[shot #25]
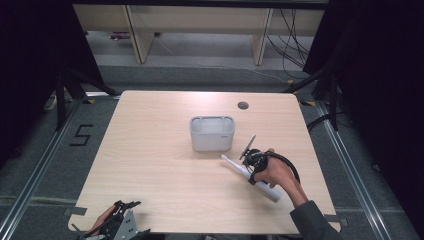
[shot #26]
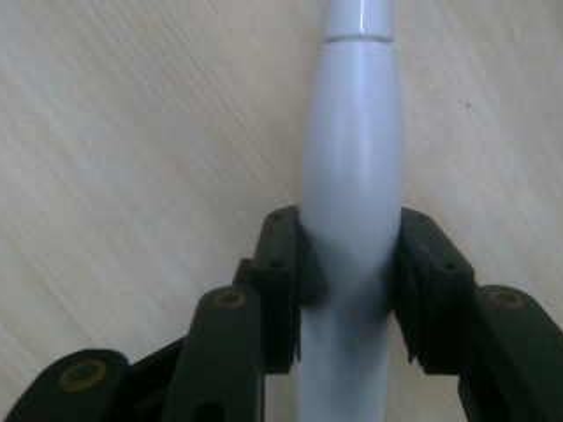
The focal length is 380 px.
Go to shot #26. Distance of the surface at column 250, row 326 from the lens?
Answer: About 6.2cm
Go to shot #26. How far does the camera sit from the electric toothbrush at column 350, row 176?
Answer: About 8.1cm
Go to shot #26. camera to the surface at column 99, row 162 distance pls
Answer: About 12.5cm
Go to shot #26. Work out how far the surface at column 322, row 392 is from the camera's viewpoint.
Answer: About 9.3cm
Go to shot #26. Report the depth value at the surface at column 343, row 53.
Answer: About 7.9cm
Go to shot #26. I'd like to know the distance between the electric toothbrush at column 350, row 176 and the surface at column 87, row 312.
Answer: About 10.7cm
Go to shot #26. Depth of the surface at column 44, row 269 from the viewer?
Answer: About 13.4cm
